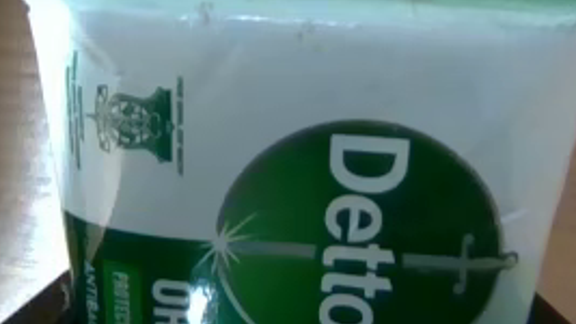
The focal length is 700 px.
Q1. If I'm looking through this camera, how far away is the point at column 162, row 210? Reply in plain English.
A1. Somewhere near 2.7 inches.

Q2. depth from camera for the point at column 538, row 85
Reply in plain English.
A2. Roughly 2.4 inches.

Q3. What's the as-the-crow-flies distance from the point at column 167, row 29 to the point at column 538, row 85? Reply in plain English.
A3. Approximately 1.3 inches.

